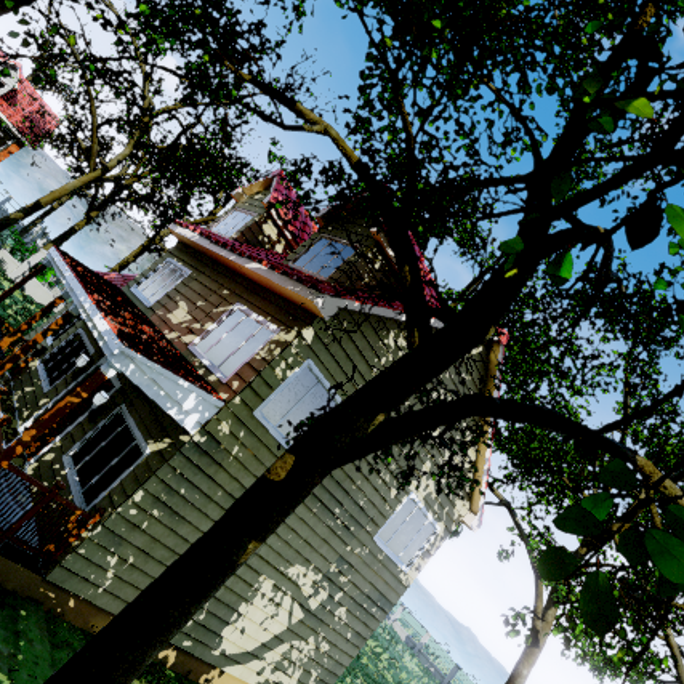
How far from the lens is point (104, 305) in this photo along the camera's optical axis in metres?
9.80

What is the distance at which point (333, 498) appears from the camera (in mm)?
11221

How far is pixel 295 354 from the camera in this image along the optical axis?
943 cm

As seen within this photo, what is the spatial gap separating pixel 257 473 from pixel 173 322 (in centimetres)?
426

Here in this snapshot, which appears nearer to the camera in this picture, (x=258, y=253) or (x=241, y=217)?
(x=258, y=253)

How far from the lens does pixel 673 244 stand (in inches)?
142

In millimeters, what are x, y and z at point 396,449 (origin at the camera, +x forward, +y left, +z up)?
(11865, -1250, -2356)

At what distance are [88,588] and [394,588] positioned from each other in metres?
7.49

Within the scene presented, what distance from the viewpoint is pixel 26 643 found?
7.47 m

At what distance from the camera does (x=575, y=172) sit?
29700 mm

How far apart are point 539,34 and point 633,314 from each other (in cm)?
619

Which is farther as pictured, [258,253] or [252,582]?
[258,253]

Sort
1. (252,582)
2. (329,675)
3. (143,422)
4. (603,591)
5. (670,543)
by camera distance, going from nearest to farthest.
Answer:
(670,543) < (603,591) < (143,422) < (252,582) < (329,675)

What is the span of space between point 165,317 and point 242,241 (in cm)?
306

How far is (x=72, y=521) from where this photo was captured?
837 centimetres

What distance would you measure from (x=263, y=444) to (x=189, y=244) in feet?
24.1

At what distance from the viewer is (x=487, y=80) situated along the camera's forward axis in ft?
25.6

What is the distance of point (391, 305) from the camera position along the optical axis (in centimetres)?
1005

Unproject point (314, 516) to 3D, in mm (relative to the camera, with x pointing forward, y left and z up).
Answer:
(11059, 538, -3524)

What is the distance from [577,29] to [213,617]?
38.1 ft

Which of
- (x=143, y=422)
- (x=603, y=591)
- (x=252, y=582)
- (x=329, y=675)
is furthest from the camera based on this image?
(x=329, y=675)

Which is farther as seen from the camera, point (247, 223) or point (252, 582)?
point (247, 223)

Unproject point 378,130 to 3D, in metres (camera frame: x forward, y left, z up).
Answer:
(11.44, -0.86, 4.95)
